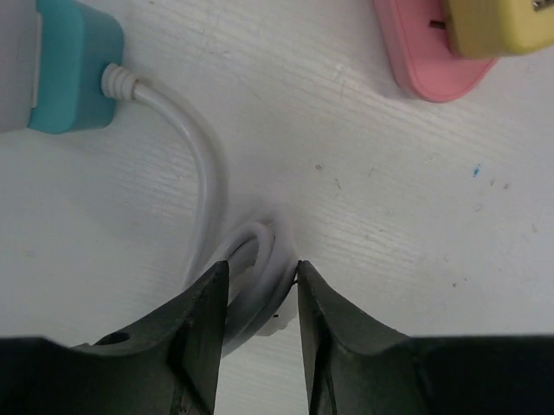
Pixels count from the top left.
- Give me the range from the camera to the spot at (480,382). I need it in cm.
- 3.1 centimeters
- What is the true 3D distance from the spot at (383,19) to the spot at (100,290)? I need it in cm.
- 18.8 centimeters
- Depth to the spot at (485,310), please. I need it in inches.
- 7.5 inches
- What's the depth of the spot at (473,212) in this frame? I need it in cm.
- 17.0 centimeters
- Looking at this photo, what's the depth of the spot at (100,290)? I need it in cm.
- 18.1 centimeters
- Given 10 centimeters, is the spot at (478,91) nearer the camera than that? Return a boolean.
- false
